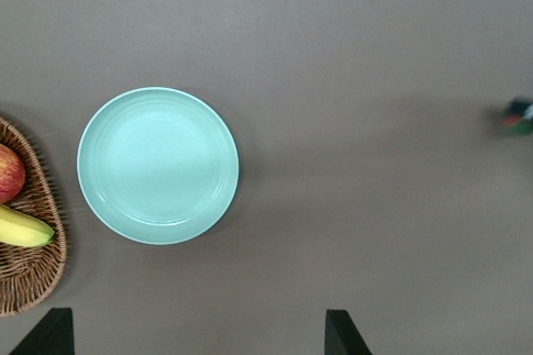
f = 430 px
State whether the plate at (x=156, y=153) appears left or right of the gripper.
Confirmed: left.
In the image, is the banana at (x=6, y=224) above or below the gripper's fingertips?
The banana at (x=6, y=224) appears above the gripper's fingertips in the image.
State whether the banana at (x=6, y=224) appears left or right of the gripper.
Confirmed: left.
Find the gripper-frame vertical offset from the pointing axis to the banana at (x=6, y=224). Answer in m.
Move 0.049 metres down.
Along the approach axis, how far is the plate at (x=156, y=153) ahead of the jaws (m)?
That'd be 0.378 metres.
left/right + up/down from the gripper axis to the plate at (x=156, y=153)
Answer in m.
Go 0.080 metres left and 0.035 metres up.
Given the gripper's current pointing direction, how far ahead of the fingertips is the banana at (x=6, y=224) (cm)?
Estimated 34.2 centimetres.
